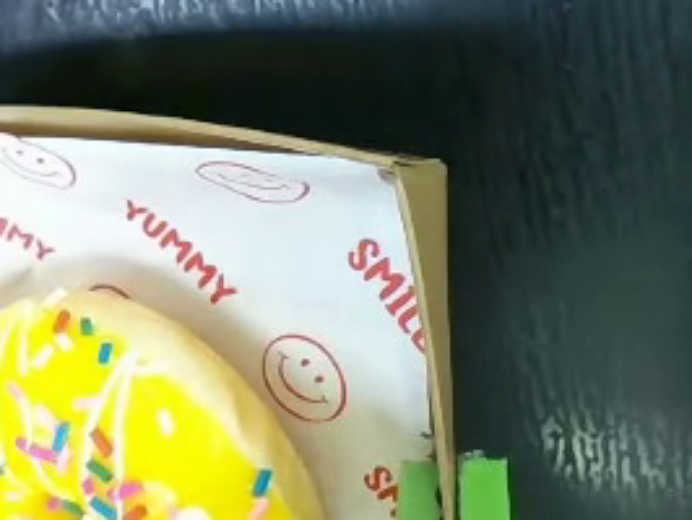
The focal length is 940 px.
What's the extra depth of the spot at x=597, y=183 beyond the spot at x=24, y=152? [meters]
Answer: 0.032
Camera distance of the spot at x=206, y=464? [meters]
Answer: 0.150
So how far away from us is the spot at x=227, y=323 in this picture? [meters]
Answer: 0.154
